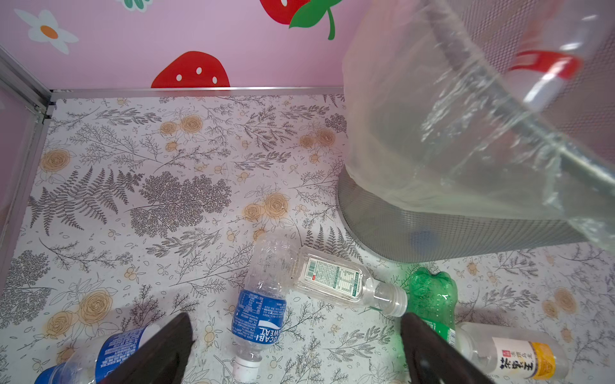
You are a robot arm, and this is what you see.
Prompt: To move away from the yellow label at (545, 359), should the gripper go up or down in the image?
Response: up

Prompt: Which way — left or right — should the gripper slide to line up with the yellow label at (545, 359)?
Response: right

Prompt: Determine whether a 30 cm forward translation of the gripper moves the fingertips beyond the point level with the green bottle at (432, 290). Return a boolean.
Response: true

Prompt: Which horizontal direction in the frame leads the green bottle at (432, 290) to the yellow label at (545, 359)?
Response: right

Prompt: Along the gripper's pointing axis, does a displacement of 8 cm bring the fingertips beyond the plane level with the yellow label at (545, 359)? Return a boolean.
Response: false

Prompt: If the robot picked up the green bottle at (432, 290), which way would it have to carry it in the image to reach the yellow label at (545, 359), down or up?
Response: down

